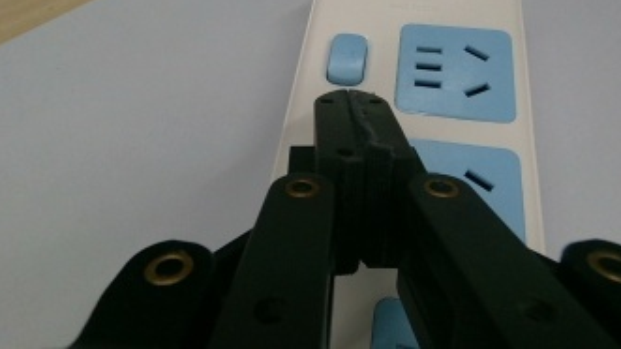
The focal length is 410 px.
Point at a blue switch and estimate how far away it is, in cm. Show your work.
Pixel: (348, 57)
Edge pixels: (329, 60), (364, 60)
Apparent size = 364 − 329 = 35 px
Physical size ≈ 1.1 cm
Depth = focal length × physical size / apparent size = 410 × 1.1 / 35 = 12.9 cm
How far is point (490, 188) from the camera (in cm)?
10.6
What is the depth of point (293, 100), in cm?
12.5
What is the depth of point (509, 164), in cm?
10.9
